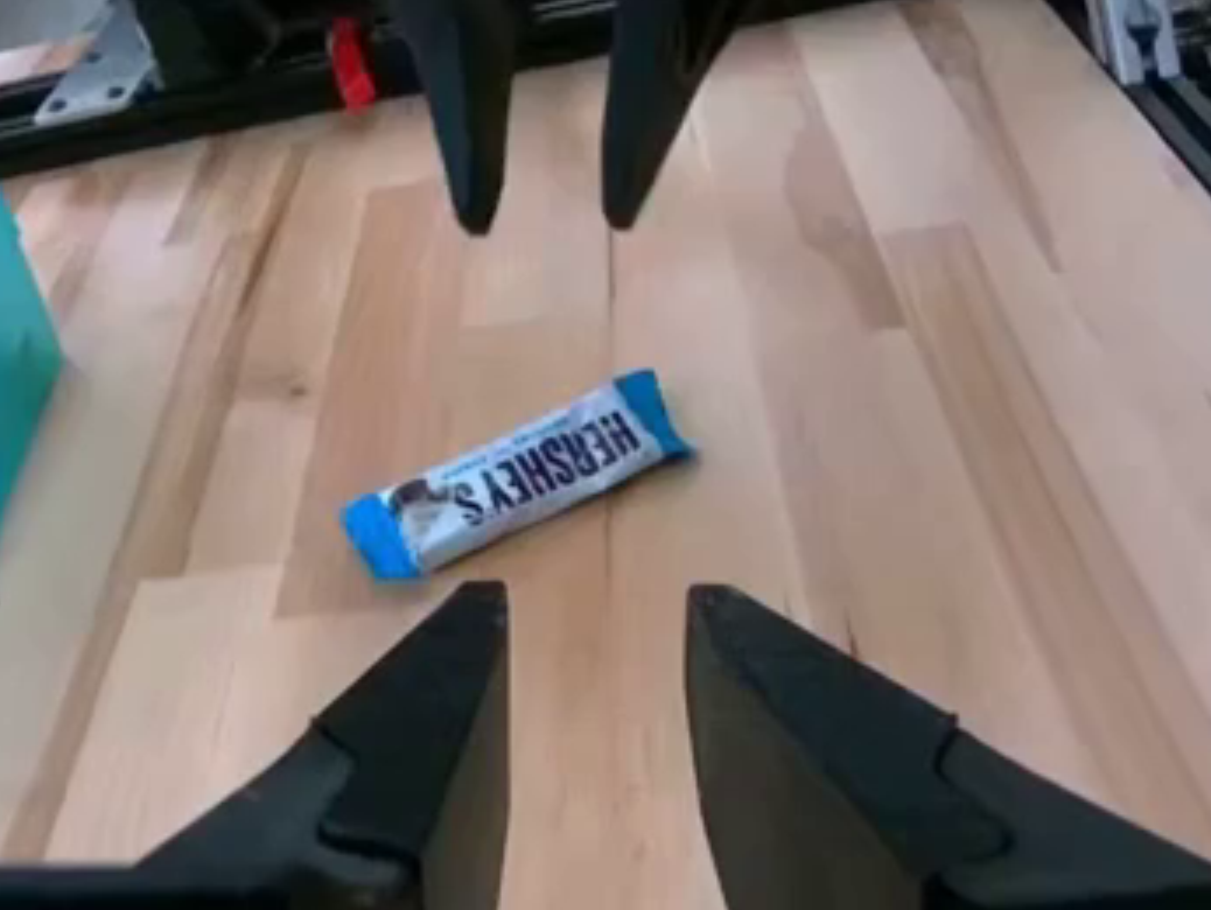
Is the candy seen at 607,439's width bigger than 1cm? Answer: yes
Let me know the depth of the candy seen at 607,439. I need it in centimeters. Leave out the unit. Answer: 29.7
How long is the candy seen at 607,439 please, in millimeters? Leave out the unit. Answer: 87
